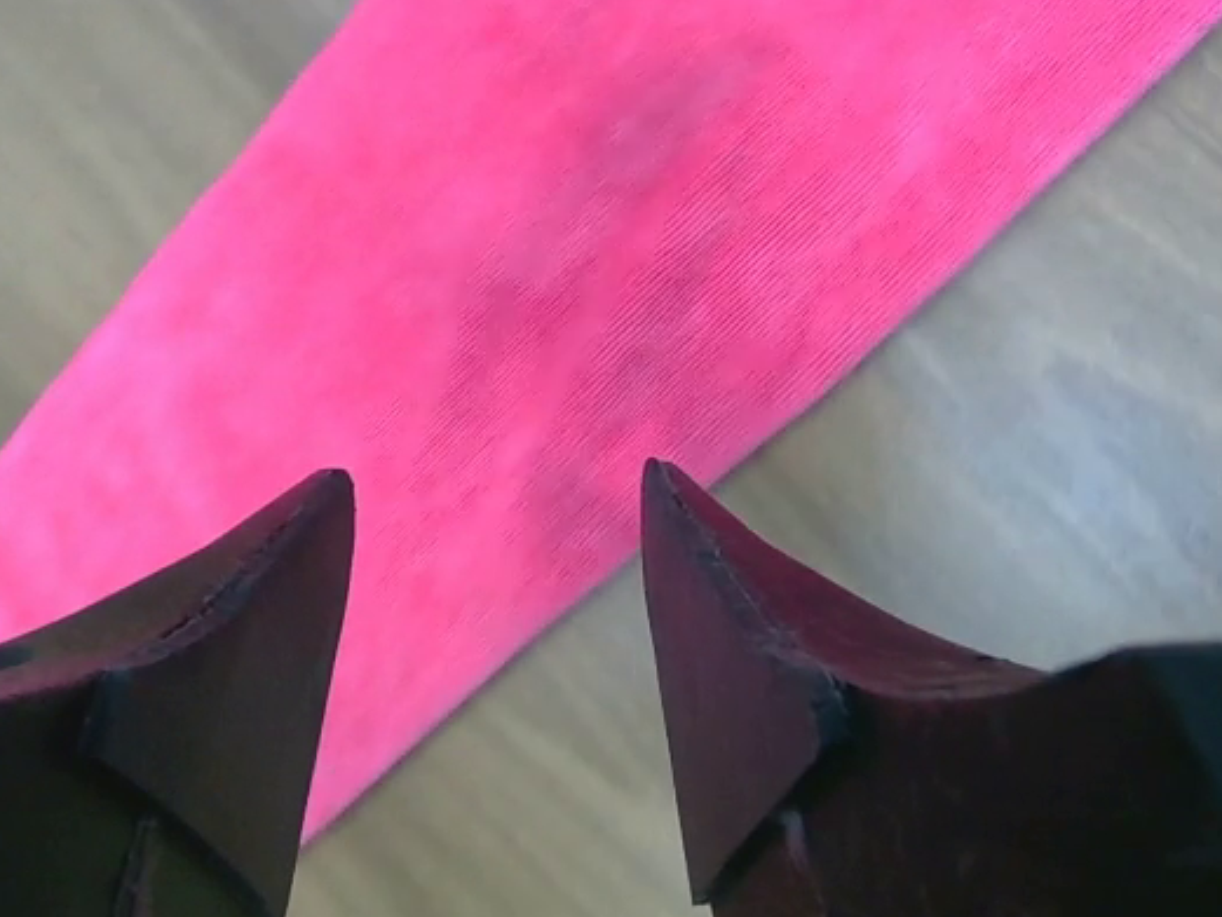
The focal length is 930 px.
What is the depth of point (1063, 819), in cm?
4.0
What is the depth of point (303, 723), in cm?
11.9
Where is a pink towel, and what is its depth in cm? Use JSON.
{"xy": [718, 66], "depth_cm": 20.7}
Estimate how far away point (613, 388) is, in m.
0.222
